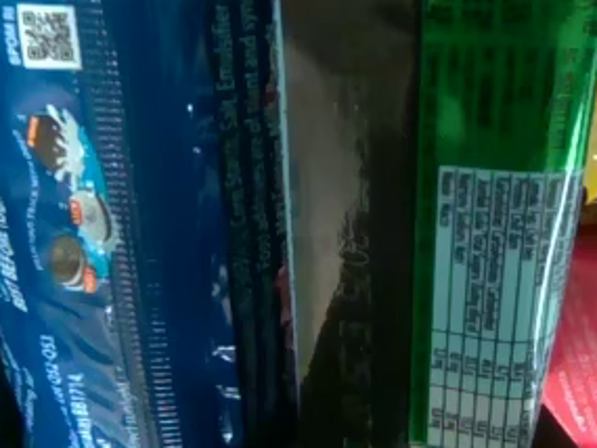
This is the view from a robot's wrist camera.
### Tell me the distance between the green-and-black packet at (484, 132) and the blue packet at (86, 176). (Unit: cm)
approx. 4.0 centimetres

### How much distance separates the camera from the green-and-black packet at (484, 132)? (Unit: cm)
approx. 5.6 centimetres

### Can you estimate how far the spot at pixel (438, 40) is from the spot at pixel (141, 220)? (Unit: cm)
approx. 3.6 centimetres

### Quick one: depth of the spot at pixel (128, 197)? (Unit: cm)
approx. 7.2 centimetres

